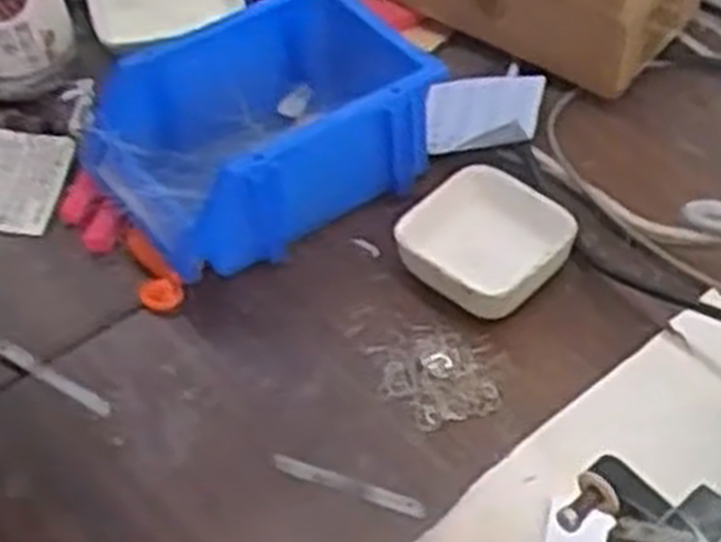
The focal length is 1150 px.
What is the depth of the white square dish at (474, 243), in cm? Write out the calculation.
Endpoints: (433, 290), (535, 190)
True span ≈ 8.3 cm
Apparent span = √((535 − 433)² + (290 − 190)²) = 143 px
Depth = focal length × true span / apparent span = 1150 × 8.3 / 143 = 66.7 cm
